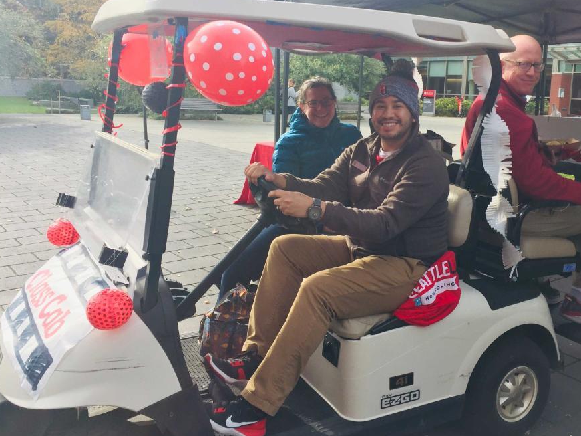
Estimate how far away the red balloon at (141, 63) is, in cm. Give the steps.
Edges: (119, 59), (171, 59)
Physical size ≈ 23.3 cm
Size in the image = 171 - 119 = 52 px
Focal length ≈ 590 px
Depth = focal length * physical size / size in the image = 590 * 23.3 / 52 = 264.4 cm
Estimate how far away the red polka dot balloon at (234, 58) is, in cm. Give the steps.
Edges: (184, 63), (273, 63)
Physical size ≈ 27.3 cm
Size in the image = 273 - 184 = 89 px
Depth = focal length * physical size / size in the image = 590 * 27.3 / 89 = 181.0 cm
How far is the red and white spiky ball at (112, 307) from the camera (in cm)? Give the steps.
Edges: (86, 308), (133, 308)
Physical size ≈ 13.8 cm
Size in the image = 133 - 86 = 47 px
Depth = focal length * physical size / size in the image = 590 * 13.8 / 47 = 173.2 cm
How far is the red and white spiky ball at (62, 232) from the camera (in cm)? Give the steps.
Edges: (46, 234), (79, 234)
Physical size ≈ 13.5 cm
Size in the image = 79 - 46 = 33 px
Depth = focal length * physical size / size in the image = 590 * 13.5 / 33 = 241.4 cm
